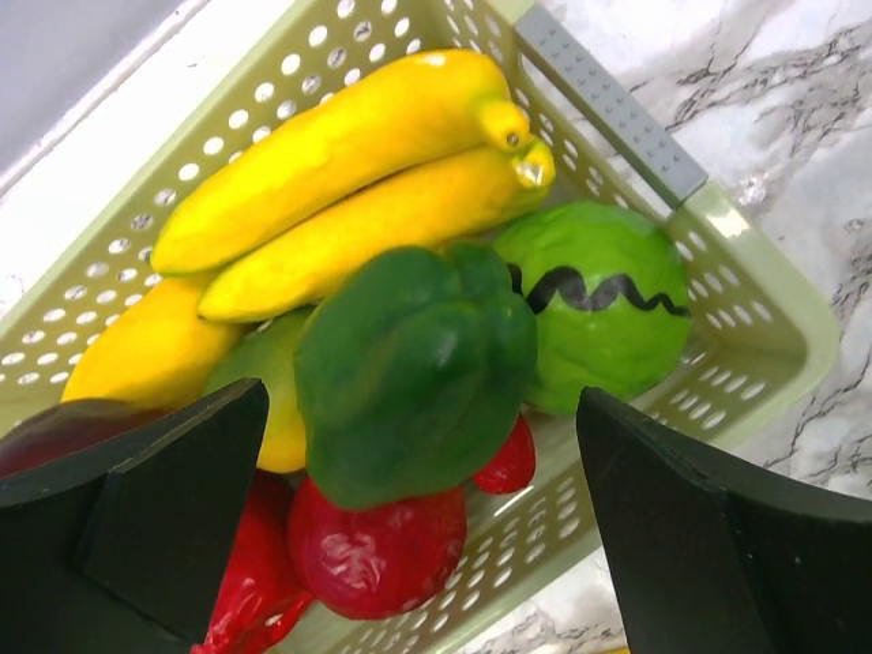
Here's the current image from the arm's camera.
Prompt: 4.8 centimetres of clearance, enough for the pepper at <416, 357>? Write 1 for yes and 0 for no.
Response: 0

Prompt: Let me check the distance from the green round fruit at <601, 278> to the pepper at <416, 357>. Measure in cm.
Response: My estimate is 6.6 centimetres.

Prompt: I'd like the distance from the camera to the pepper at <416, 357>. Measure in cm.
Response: It's about 14.0 centimetres away.

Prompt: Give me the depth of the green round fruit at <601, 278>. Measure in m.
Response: The camera is 0.166 metres from the green round fruit at <601, 278>.

